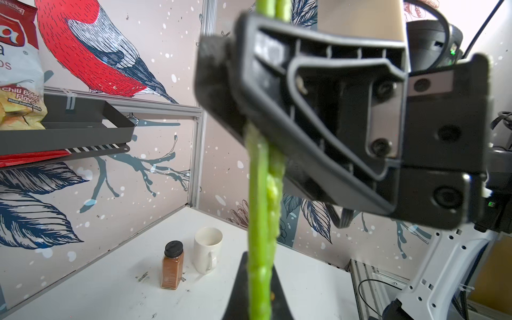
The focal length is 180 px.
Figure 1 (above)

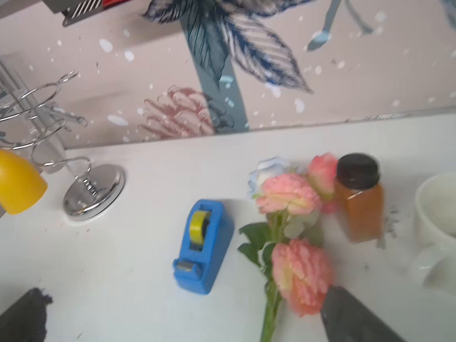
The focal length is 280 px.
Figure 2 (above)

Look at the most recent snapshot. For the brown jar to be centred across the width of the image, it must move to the left.
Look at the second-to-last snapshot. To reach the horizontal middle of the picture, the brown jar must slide right.
